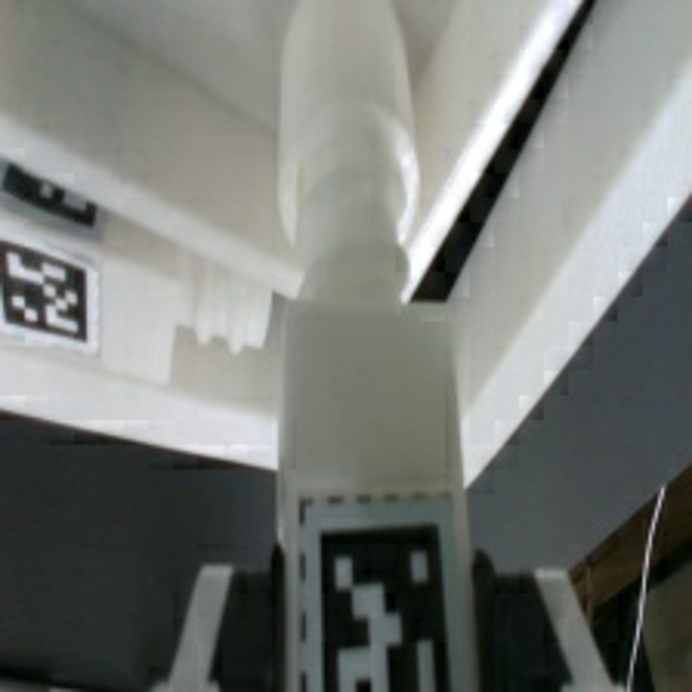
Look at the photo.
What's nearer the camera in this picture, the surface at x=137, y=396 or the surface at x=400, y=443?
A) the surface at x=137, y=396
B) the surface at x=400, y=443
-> B)
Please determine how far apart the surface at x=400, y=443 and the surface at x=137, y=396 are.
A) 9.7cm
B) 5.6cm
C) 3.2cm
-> A)
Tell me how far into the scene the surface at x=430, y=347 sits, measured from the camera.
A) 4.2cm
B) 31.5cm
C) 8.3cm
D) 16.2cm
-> C)
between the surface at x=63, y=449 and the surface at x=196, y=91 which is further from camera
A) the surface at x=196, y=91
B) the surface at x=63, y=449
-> B)
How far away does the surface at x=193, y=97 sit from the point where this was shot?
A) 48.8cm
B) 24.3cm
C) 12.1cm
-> C)
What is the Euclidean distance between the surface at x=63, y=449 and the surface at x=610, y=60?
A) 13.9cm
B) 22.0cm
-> B)
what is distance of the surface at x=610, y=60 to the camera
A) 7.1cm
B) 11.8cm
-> B)
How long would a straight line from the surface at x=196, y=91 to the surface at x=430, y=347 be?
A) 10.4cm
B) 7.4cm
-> B)
